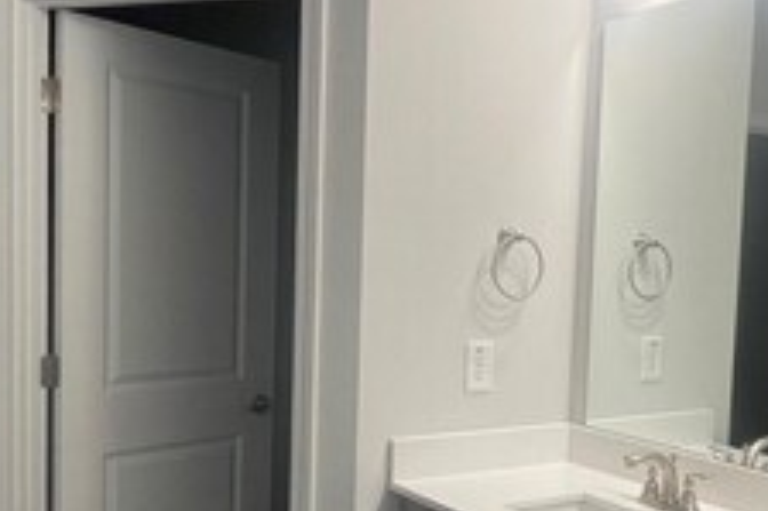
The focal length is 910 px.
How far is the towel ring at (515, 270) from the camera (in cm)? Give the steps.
Endpoints: (511, 227), (511, 304)
Physical size ≈ 19.2 cm
Size in pixels = 304 − 227 = 77 px
Depth = focal length × physical size ÷ size in pixels = 910 × 19.2 ÷ 77 = 226.9 cm
